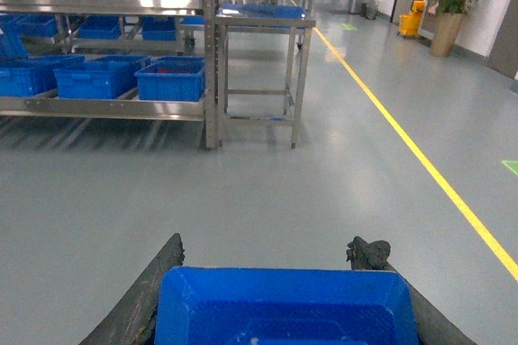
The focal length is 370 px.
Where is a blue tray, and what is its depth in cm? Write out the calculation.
Pixel: (222, 318)
Edge pixels: (157, 322), (414, 322)
Apparent span = 414 - 157 = 257 px
Physical span ≈ 4.5 cm
Depth = focal length * physical span / apparent span = 370 * 4.5 / 257 = 6.5 cm
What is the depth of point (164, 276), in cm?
6.7
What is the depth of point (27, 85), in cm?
204.7
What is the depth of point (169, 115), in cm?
201.0
